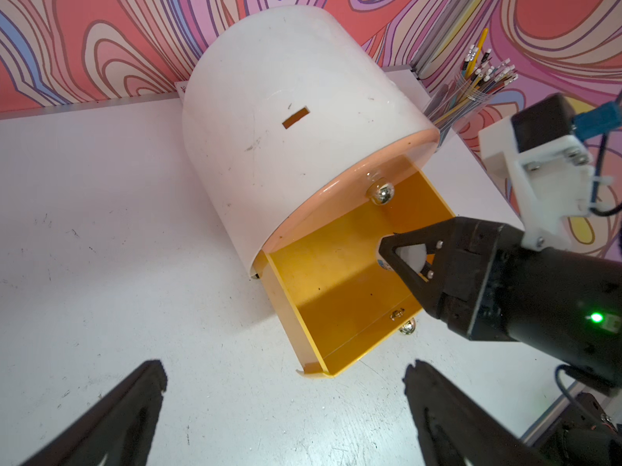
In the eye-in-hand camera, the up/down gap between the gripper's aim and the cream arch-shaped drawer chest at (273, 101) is 8 centimeters up.
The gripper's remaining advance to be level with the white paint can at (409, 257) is 13 centimeters.
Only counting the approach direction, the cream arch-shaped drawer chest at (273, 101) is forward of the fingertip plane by 17 centimeters.
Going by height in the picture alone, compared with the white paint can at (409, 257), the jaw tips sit lower.
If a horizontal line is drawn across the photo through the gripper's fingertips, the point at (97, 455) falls below it.
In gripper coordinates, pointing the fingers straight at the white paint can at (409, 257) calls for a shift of 11 centimeters right and 4 centimeters down.
